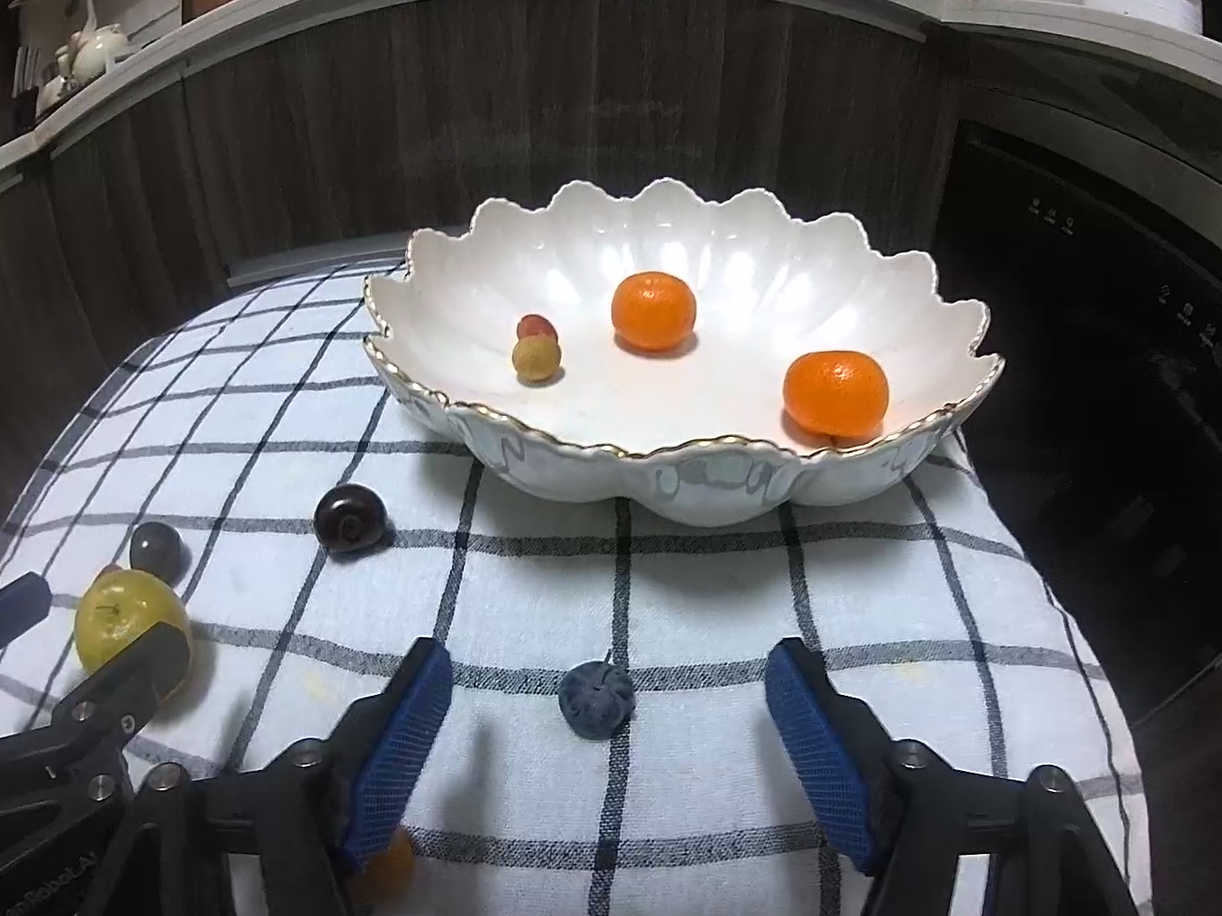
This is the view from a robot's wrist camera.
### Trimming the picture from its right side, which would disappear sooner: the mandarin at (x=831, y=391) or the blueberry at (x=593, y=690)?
the mandarin

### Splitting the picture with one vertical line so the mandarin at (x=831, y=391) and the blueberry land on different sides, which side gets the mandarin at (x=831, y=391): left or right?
right

